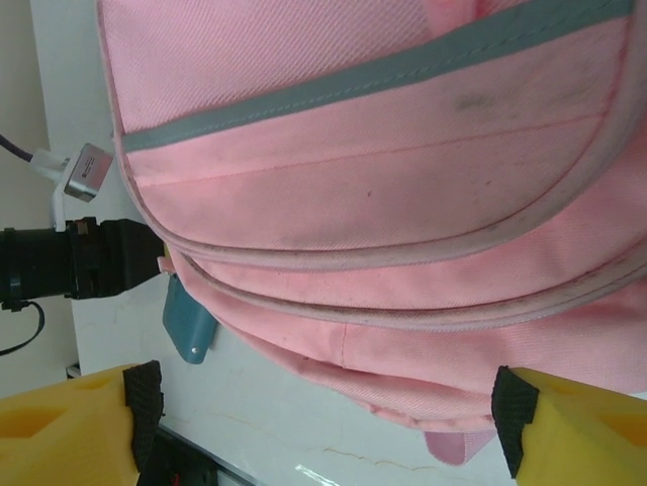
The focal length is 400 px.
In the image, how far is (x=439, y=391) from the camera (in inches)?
5.95

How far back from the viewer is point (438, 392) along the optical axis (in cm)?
15.1

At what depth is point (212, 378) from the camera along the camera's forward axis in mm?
408

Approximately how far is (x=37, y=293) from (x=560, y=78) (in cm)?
36.2

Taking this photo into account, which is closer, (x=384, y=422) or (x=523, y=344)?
(x=523, y=344)

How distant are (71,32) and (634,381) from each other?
64.6 centimetres

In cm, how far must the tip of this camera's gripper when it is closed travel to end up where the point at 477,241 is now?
5.4

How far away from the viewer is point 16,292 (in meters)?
0.299

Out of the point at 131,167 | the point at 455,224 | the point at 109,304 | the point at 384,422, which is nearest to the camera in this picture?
the point at 455,224

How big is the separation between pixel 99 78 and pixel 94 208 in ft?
0.545

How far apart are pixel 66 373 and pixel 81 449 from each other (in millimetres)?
753

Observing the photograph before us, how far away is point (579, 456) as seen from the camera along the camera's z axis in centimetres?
6.4

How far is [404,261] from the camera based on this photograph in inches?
4.76

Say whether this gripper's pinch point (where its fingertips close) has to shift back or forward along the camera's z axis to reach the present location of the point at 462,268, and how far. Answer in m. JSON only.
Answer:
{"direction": "forward", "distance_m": 0.030}

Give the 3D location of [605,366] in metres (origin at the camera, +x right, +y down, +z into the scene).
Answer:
(0.083, 0.036, 0.115)

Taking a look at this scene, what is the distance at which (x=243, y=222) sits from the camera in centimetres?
16.4

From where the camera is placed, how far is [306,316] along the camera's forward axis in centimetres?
17.3

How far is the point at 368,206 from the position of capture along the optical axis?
0.126 meters

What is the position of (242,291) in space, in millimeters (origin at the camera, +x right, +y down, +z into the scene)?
(-40, 24, 199)

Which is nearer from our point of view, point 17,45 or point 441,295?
point 441,295

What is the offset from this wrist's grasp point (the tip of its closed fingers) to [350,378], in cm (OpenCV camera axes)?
(1.2, 2.8, 8.6)

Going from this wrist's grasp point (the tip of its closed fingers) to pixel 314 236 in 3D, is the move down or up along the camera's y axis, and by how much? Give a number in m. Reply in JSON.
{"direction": "up", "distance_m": 0.036}

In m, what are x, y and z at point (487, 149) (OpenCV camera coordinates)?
(0.043, -0.024, 0.102)

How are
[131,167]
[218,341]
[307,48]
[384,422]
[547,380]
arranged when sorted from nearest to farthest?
[547,380] < [307,48] < [131,167] < [384,422] < [218,341]

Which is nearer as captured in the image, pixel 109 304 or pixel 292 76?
pixel 292 76

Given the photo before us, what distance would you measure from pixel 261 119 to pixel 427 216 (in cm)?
7.5

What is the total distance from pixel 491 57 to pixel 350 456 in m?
0.296
